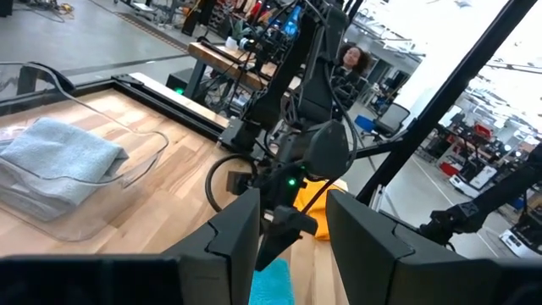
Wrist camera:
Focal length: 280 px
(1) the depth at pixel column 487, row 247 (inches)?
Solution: 141.2
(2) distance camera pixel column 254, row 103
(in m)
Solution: 0.671
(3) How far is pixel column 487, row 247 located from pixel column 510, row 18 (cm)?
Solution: 415.0
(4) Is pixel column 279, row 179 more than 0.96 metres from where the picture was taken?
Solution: No.
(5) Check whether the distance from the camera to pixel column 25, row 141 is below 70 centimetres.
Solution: Yes.
